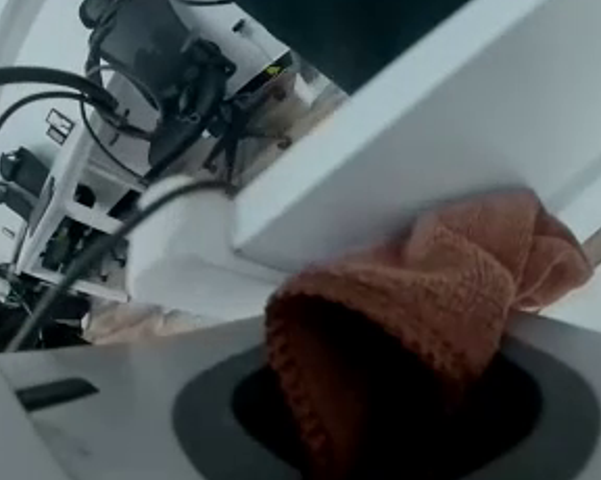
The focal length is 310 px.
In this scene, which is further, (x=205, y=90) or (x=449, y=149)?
(x=205, y=90)

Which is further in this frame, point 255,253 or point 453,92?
point 255,253

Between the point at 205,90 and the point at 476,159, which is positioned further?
the point at 205,90

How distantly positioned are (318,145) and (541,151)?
8.2cm

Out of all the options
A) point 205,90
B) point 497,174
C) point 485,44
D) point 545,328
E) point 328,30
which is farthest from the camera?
point 205,90

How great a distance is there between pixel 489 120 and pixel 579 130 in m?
0.054

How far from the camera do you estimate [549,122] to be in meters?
0.076

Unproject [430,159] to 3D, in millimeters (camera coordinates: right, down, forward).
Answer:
(36, -21, 80)

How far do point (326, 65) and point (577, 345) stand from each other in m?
0.293

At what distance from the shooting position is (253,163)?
1593 millimetres

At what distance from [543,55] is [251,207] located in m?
0.092

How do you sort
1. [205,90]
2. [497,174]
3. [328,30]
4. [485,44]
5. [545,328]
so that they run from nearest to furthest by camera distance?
[485,44], [545,328], [497,174], [328,30], [205,90]

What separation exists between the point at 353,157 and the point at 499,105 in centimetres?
4.3

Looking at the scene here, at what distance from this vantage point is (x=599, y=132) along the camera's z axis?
87 millimetres

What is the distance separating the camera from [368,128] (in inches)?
2.79

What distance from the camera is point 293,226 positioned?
92 mm

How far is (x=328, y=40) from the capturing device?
0.238 meters

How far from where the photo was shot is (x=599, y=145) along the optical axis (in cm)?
9.5

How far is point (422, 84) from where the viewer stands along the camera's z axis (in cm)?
6.2

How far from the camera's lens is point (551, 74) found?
2.35 inches

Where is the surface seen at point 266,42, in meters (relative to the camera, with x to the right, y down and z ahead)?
(-0.230, -0.978, 1.437)

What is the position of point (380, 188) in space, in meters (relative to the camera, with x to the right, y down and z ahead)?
(0.022, -0.014, 0.086)
